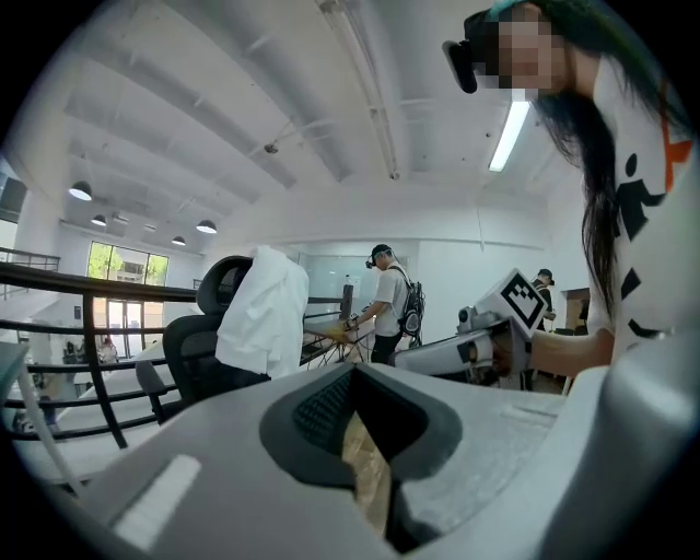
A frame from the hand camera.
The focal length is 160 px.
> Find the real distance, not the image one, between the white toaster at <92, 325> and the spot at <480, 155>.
Not found
